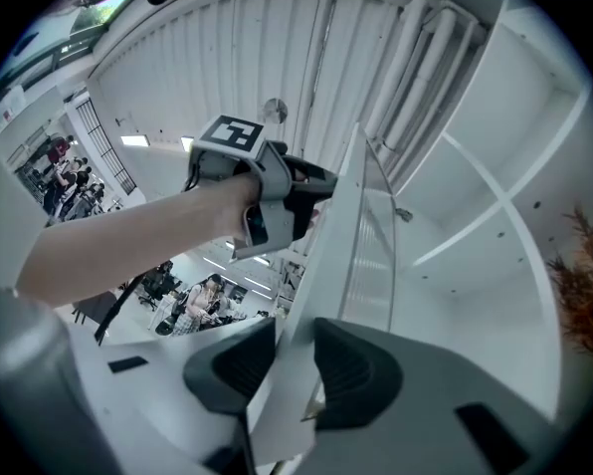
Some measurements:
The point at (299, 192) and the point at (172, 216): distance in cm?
13.6 centimetres
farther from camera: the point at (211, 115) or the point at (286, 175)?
The point at (211, 115)
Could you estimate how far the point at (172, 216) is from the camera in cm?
10.5 centimetres
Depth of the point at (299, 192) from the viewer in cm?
17.7 centimetres
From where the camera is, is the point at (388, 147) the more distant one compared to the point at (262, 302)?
No
